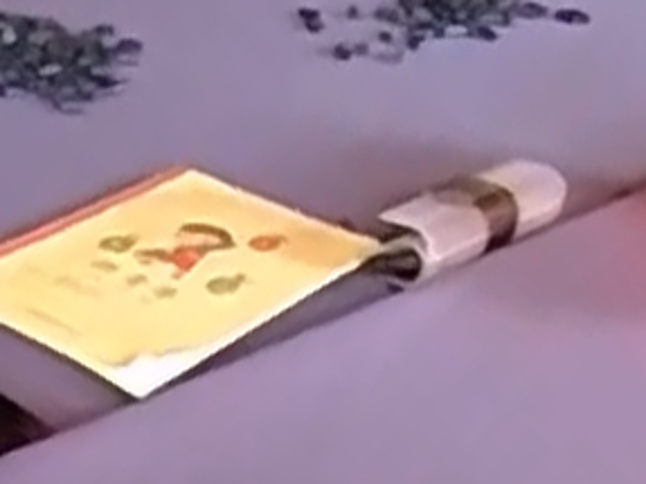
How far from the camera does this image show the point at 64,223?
90.8 cm

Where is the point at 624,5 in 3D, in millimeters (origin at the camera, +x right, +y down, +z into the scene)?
(264, -209, 1453)

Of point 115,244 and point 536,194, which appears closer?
point 115,244

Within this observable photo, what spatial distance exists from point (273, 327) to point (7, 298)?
5.52 inches

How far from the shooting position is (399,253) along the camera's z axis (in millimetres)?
884

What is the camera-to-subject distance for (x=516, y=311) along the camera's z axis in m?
0.85

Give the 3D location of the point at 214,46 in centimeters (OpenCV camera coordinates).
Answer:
(-8.3, -15.0, 122.0)

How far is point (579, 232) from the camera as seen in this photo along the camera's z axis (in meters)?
0.96

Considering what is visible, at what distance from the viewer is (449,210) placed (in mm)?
910

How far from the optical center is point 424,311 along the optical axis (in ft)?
2.75

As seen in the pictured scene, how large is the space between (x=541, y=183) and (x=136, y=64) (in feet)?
1.13

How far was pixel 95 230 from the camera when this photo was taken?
0.90 m

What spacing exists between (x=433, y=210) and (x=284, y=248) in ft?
0.28

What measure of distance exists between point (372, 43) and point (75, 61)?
0.834 feet

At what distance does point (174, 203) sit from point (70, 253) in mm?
94

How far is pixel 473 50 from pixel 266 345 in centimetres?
58.1

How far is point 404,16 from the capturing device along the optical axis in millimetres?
1354

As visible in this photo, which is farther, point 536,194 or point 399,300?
point 536,194

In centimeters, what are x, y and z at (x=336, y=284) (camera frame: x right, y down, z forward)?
(0.7, 2.3, 86.1)

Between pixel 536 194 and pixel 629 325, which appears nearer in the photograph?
pixel 629 325

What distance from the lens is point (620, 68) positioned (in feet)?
4.24
